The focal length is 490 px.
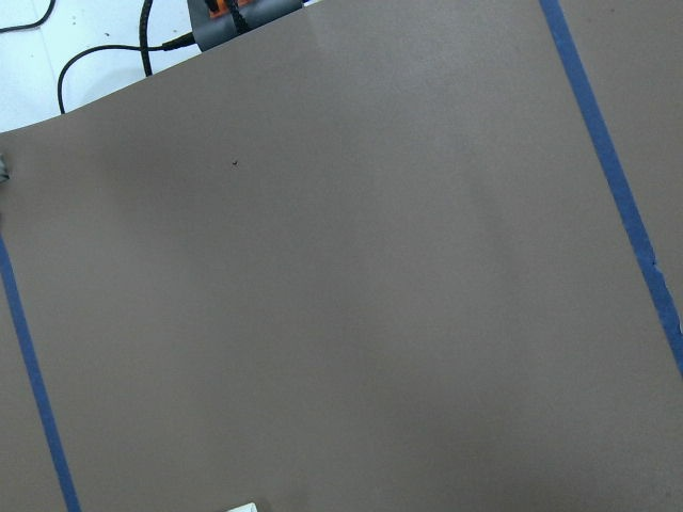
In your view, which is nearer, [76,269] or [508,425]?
[508,425]

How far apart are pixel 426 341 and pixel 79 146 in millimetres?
272

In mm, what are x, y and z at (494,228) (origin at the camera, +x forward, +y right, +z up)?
(297, 91, 15)

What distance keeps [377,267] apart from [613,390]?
153 millimetres

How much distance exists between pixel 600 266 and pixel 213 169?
24.7cm

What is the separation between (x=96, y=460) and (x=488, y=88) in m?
0.353

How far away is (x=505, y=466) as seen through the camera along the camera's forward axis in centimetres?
29.1

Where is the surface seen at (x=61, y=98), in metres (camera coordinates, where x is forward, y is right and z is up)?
(0.452, -0.258, 0.143)

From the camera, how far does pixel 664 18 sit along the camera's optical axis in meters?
0.286

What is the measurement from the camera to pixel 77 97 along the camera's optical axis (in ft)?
1.467

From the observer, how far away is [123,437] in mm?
331

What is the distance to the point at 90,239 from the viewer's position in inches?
13.41

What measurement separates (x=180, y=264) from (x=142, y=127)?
9.8 centimetres

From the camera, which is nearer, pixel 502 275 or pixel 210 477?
pixel 502 275

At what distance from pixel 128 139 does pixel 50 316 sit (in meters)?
0.135

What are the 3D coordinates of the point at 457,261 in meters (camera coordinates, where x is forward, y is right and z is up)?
(0.300, 0.070, -0.005)

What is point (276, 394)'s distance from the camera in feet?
1.034

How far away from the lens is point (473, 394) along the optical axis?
11.63 inches

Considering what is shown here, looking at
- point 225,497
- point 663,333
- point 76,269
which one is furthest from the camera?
point 76,269

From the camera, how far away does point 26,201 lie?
1.147ft

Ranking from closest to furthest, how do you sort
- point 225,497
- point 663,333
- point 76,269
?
1. point 663,333
2. point 225,497
3. point 76,269

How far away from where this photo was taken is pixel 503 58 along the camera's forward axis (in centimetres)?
30.0
